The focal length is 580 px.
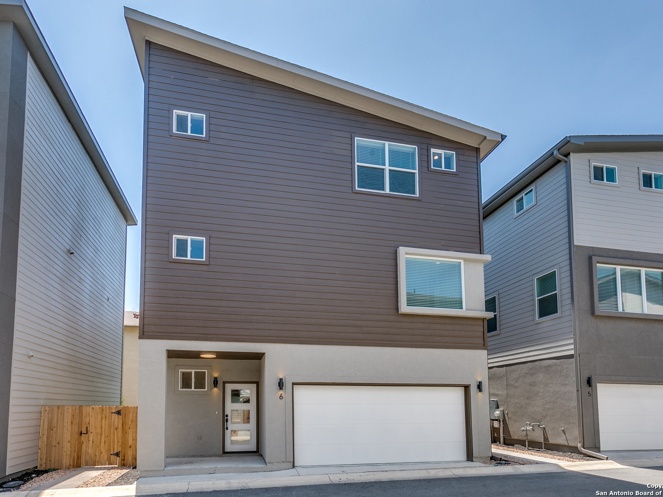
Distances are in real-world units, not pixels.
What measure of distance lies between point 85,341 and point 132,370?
10704 millimetres

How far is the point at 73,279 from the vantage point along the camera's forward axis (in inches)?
589

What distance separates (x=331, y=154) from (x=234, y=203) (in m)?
2.52

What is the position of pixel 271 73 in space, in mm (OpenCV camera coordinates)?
(-1307, -3797, 12528)

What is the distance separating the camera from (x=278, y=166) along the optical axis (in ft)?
40.5

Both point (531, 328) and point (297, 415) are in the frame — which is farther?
point (531, 328)

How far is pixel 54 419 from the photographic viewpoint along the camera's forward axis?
39.0ft

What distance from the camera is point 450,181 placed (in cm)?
1365

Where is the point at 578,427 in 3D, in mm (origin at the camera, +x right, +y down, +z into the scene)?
(5601, 4057, 13189)

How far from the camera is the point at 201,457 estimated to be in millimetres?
12762

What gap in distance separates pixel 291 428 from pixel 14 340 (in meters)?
5.44

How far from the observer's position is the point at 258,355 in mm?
12056

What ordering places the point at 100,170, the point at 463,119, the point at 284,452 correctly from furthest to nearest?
the point at 100,170 → the point at 463,119 → the point at 284,452

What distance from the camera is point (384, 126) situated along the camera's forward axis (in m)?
13.4

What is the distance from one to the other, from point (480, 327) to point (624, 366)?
12.5ft

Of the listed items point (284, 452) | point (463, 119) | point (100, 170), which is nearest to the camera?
point (284, 452)

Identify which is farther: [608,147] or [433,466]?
[608,147]

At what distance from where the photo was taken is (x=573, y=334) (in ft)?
44.8

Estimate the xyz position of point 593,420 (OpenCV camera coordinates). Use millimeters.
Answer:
(5963, 3923, 13234)

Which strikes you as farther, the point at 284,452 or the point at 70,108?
the point at 70,108

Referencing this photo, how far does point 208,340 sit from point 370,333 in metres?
3.39

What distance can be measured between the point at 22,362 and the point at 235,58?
7.43m

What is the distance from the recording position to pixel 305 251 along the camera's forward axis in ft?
39.8
